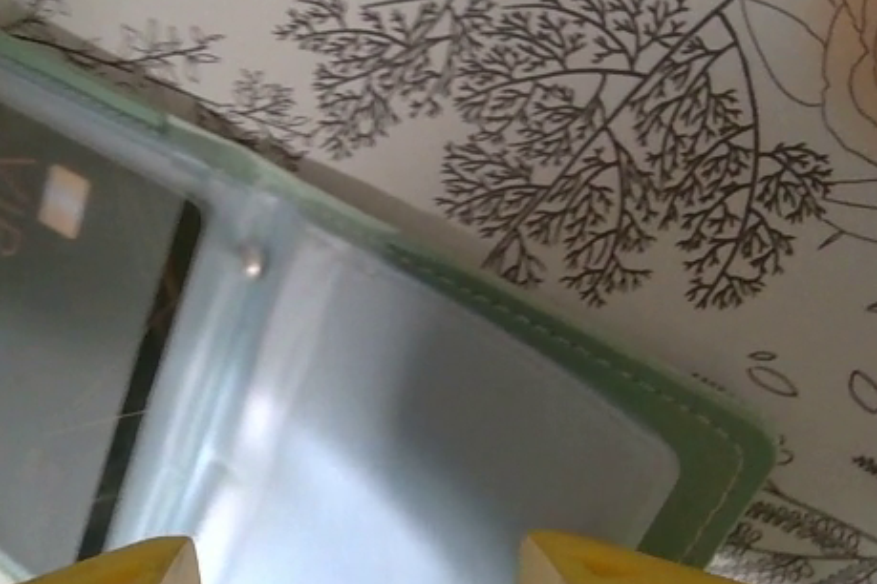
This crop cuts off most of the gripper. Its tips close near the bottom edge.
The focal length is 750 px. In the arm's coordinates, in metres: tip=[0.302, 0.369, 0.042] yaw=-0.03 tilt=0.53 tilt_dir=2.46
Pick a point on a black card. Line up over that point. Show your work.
Black card: at (41, 323)
Going straight down, the gripper lands at: (417, 501)
Offset right in the picture ≈ -0.070 m
Offset up in the picture ≈ 0.025 m
Picture right, in the arm's axes = (cos(yaw), sin(yaw)) = (cos(-0.03), sin(-0.03)) = (1.000, -0.030)
Picture up, in the arm's axes = (-sin(yaw), cos(yaw)) = (0.030, 1.000)
Move = offset right × picture right + offset up × picture up = -0.070 × (1.000, -0.030) + 0.025 × (0.030, 1.000) = (-0.069, 0.027) m
Goal = tip + move = (0.302, 0.369) + (-0.069, 0.027) = (0.233, 0.396) m
Distance to move = √((-0.069)² + 0.027²) = 0.074 m
Lined up already (within 0.02 m)? 0.074 ≥ 0.02, so no
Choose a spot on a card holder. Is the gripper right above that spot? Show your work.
Card holder: at (698, 434)
Going straight down, the gripper lands at: (417, 501)
Offset right in the picture ≈ 0.038 m
Offset up in the picture ≈ 0.014 m
Picture right, in the arm's axes = (cos(yaw), sin(yaw)) = (cos(-0.03), sin(-0.03)) = (1.000, -0.030)
Picture up, in the arm's axes = (-sin(yaw), cos(yaw)) = (0.030, 1.000)
Move = offset right × picture right + offset up × picture up = 0.038 × (1.000, -0.030) + 0.014 × (0.030, 1.000) = (0.038, 0.013) m
Goal = tip + move = (0.302, 0.369) + (0.038, 0.013) = (0.340, 0.382) m
Distance to move = √(0.038² + 0.013²) = 0.040 m
Lined up (within 0.02 m)? 0.040 ≥ 0.02, so no
